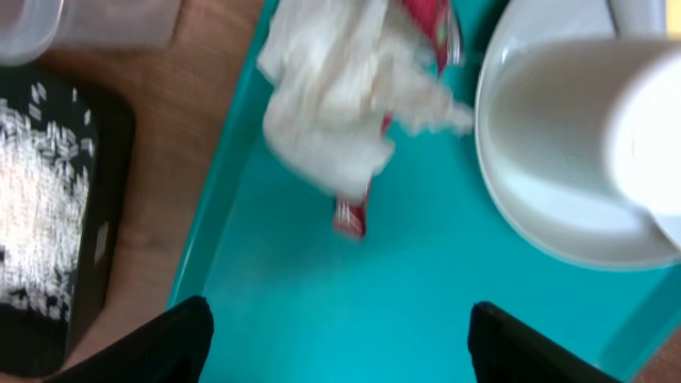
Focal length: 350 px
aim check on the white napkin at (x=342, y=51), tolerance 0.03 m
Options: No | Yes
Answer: No
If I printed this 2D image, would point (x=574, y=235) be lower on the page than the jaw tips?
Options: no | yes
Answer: no
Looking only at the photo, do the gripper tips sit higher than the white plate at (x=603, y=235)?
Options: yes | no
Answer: no
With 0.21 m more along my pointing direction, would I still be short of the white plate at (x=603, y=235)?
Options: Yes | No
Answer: No
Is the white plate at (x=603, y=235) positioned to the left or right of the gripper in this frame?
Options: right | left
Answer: right
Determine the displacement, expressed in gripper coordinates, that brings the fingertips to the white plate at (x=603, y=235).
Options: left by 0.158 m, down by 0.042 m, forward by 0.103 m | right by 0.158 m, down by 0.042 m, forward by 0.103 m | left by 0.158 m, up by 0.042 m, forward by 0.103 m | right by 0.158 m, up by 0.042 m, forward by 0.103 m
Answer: right by 0.158 m, down by 0.042 m, forward by 0.103 m
